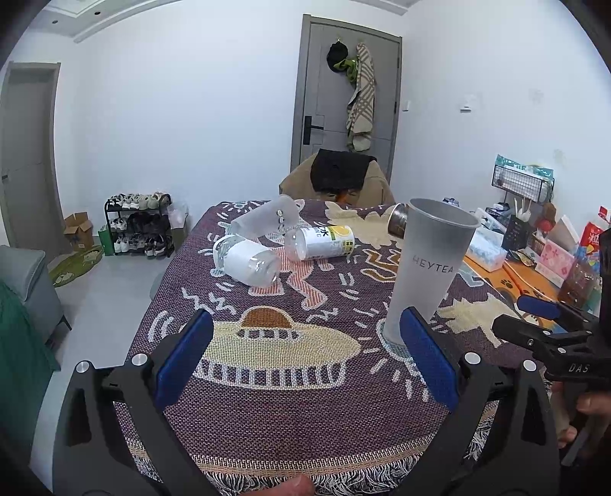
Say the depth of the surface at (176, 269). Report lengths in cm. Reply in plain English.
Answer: The surface at (176, 269) has a depth from the camera of 36.3 centimeters.
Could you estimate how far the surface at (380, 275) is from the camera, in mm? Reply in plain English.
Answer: From where the picture was taken, the surface at (380, 275) is about 435 millimeters away.
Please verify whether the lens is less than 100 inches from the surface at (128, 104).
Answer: yes
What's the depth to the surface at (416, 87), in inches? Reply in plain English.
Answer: The distance between the lens and the surface at (416, 87) is 54.6 inches.
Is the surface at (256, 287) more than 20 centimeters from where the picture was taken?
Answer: yes
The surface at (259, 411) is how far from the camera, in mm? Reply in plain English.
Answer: The surface at (259, 411) has a depth from the camera of 190 millimeters.
